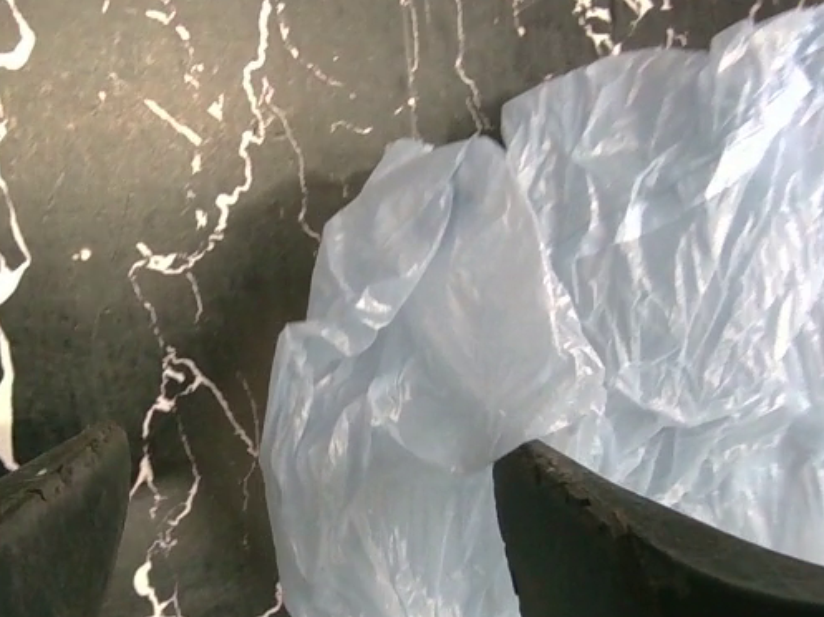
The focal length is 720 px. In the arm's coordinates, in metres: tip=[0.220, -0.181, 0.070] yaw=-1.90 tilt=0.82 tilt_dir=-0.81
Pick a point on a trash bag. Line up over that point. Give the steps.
Trash bag: at (594, 291)
Spot straight below the gripper: (285, 428)
Offset right in the picture ≈ 0.086 m
Offset up in the picture ≈ 0.028 m
Picture right, in the arm's axes = (cos(yaw), sin(yaw)) = (cos(-1.90), sin(-1.90)) = (-0.323, -0.946)
Picture up, in the arm's axes = (-sin(yaw), cos(yaw)) = (0.946, -0.323)
Move = offset right × picture right + offset up × picture up = 0.086 × (-0.323, -0.946) + 0.028 × (0.946, -0.323) = (-0.001, -0.090) m
Target = tip + move = (0.220, -0.181) + (-0.001, -0.090) = (0.219, -0.271) m
Length of the move = √((-0.001)² + (-0.090)²) = 0.090 m
Already lined up (within 0.02 m)? 0.090 ≥ 0.02, so no
